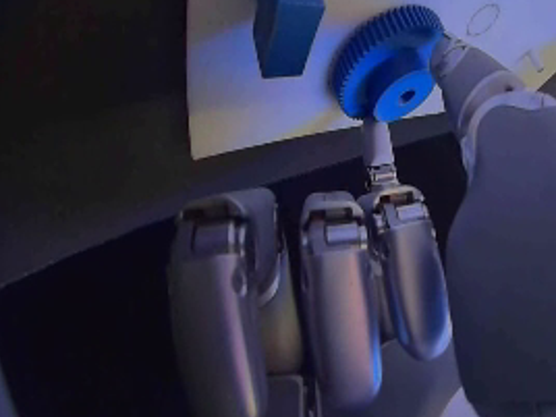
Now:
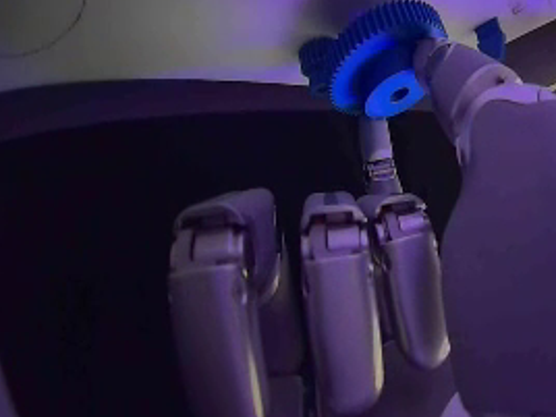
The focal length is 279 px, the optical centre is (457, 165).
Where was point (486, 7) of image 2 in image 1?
out of view
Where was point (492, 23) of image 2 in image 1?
out of view
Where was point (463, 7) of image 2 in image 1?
out of view
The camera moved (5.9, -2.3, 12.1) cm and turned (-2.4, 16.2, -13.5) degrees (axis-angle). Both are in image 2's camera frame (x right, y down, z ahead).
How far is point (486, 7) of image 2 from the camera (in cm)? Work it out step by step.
Same point in image 1: out of view, so can't triangulate
Depth by eye ≈ 18.0 cm
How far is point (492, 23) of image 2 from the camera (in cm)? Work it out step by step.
Same point in image 1: out of view, so can't triangulate
Depth by eye ≈ 19.8 cm
